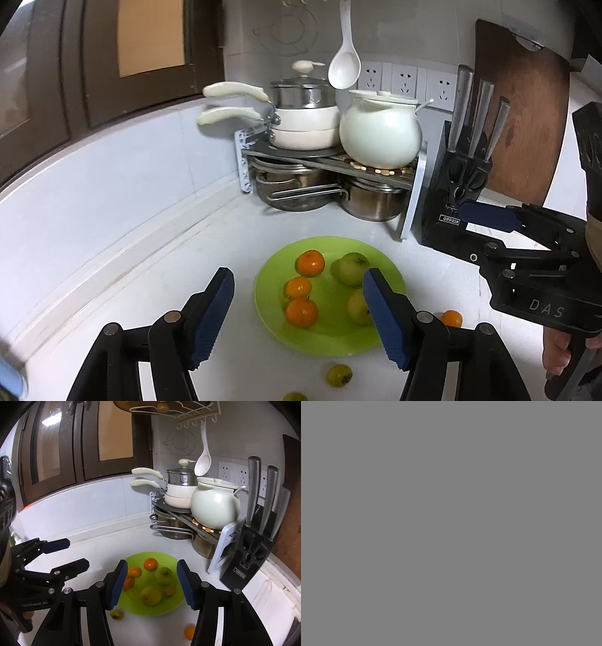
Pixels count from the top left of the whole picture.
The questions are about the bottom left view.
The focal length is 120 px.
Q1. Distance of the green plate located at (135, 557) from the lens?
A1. ~37.4 centimetres

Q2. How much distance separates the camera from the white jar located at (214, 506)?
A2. ~24.8 centimetres

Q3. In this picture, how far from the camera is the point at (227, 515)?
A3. ~24.0 centimetres

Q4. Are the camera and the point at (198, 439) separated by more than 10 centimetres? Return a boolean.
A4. true

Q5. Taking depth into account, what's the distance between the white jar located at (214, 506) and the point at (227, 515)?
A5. ~4.0 centimetres

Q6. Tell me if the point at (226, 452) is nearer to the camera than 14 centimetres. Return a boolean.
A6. false

